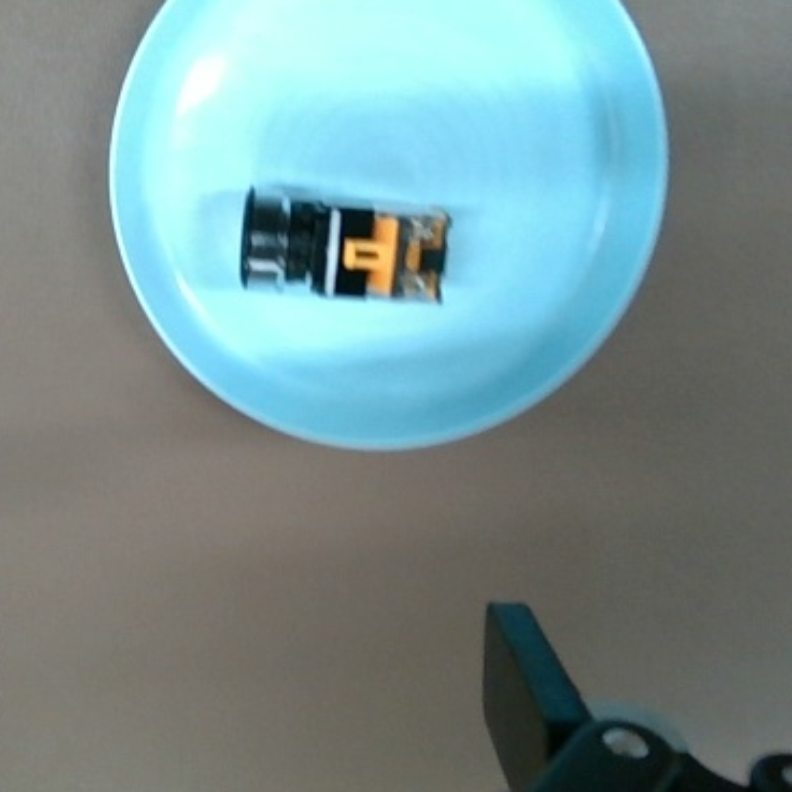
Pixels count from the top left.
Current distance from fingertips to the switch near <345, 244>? 13.6 centimetres
